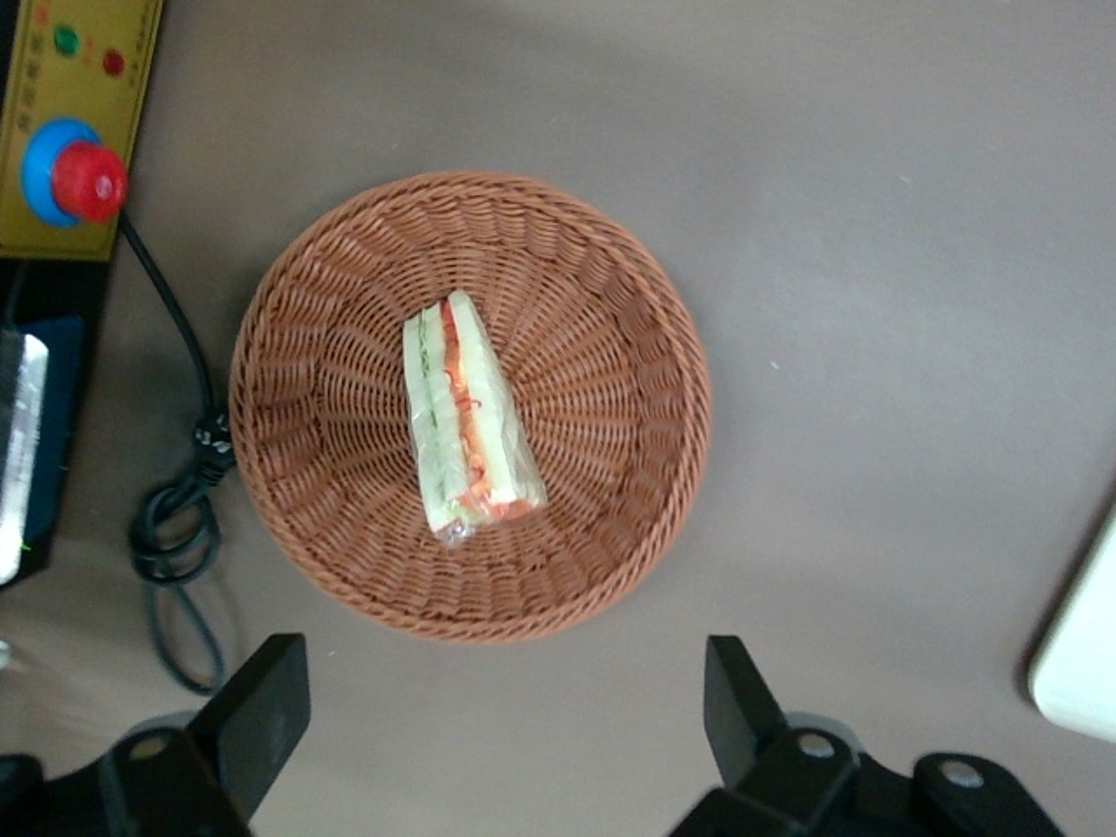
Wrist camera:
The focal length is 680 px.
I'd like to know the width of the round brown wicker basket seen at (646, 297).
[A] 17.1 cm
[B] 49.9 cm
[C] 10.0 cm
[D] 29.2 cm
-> D
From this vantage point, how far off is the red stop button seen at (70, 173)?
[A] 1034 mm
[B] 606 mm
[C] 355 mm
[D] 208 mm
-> C
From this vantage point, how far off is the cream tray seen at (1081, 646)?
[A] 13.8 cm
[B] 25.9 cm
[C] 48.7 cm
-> C
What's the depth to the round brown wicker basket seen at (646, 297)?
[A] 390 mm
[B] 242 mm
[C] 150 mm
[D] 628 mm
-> A
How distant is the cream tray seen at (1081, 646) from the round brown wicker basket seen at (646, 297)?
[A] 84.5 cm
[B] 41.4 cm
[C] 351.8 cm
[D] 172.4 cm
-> B
